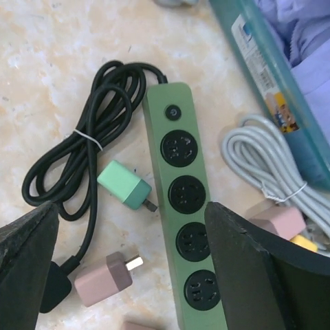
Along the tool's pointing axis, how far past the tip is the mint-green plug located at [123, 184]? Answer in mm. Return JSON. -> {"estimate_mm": 79}
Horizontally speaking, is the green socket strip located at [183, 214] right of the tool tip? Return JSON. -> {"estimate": true}
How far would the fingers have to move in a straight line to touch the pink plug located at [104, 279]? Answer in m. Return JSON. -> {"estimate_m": 0.131}
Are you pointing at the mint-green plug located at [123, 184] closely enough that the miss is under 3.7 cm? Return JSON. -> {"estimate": false}
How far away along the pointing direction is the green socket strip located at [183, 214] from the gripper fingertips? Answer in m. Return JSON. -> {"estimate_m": 0.068}
